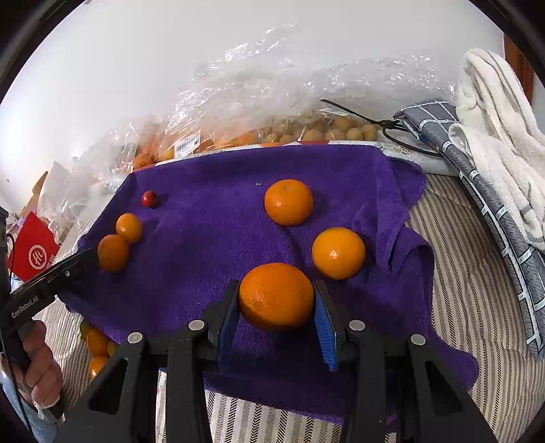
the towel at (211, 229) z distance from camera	7 inches.
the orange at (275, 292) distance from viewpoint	4 inches.
